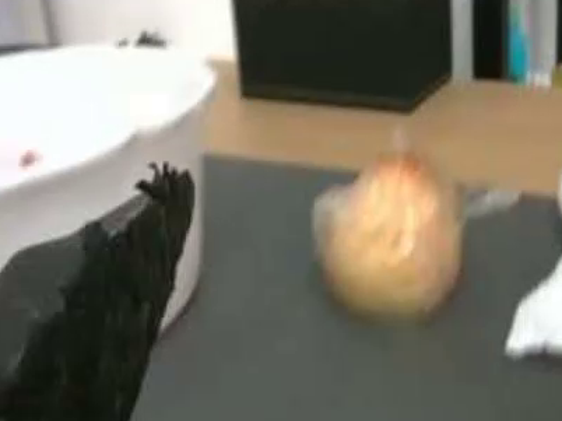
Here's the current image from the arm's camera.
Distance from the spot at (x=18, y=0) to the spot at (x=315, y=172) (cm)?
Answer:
70 cm
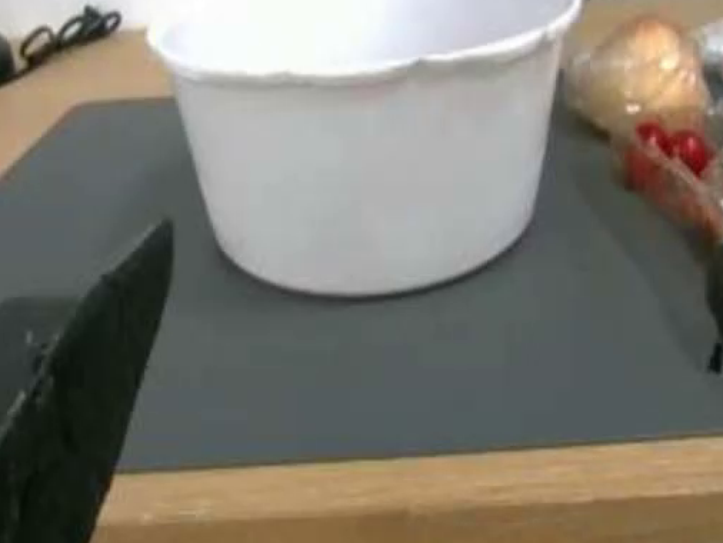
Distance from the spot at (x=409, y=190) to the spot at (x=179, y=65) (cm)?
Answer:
12 cm
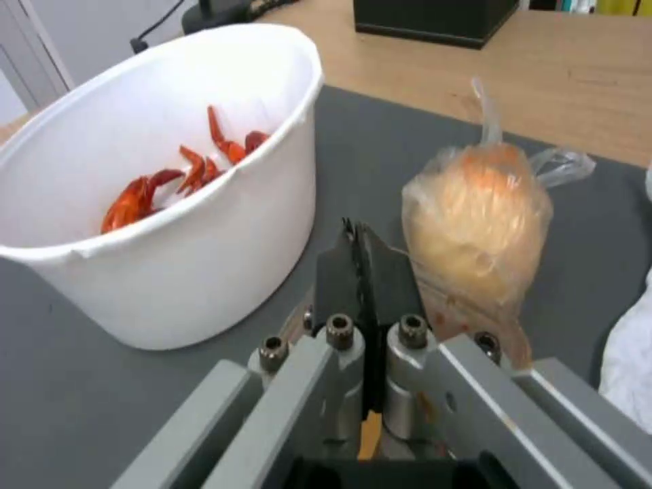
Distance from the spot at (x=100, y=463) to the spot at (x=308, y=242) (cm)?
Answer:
17 cm
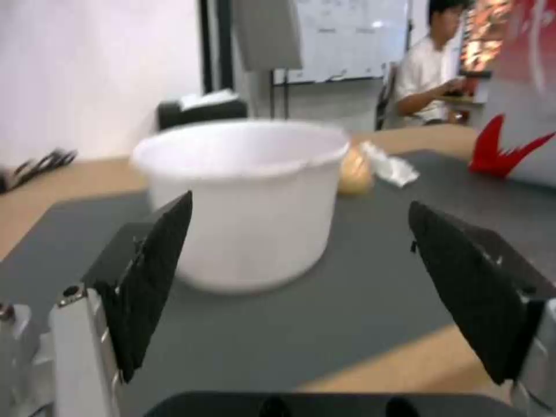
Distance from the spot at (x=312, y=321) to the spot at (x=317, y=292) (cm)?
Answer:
3 cm
